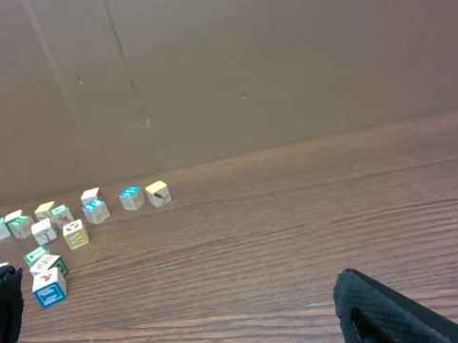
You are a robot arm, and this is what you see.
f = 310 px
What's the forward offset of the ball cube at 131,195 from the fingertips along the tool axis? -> Roughly 38.9 centimeters ahead of the tips.
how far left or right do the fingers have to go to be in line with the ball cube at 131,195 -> 9.8 centimeters left.
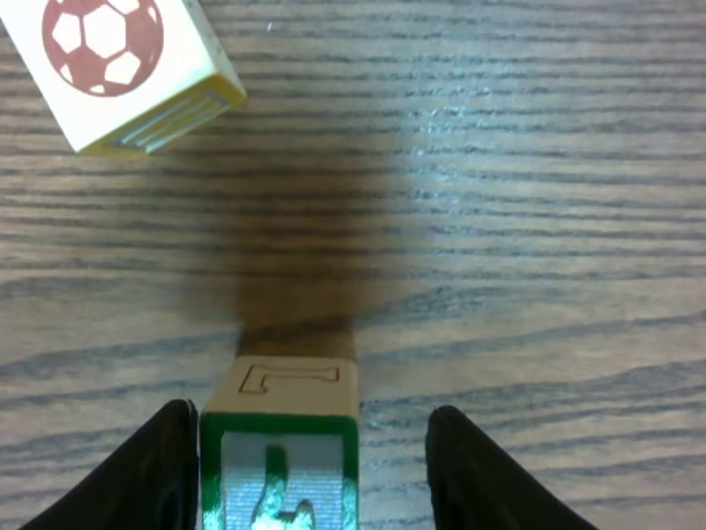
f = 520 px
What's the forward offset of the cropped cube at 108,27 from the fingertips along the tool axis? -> Roughly 2.2 centimeters ahead of the tips.
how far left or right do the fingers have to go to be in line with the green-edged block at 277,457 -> 0.8 centimeters left.
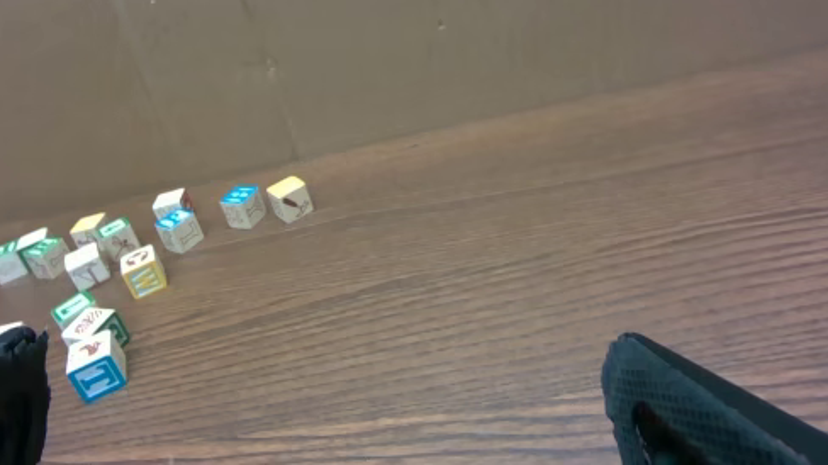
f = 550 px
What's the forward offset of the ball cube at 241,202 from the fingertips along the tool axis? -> Roughly 38.9 centimeters ahead of the tips.
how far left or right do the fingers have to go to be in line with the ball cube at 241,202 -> 9.8 centimeters left.
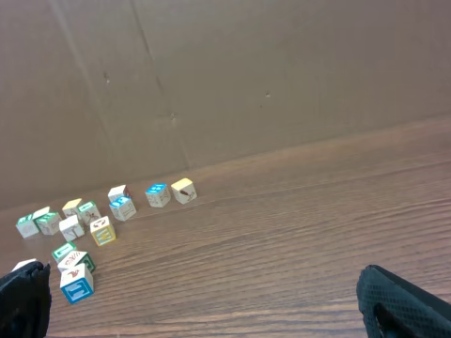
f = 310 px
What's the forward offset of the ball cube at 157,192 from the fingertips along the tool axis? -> Roughly 38.9 centimeters ahead of the tips.
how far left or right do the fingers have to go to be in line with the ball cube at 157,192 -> 9.8 centimeters left.
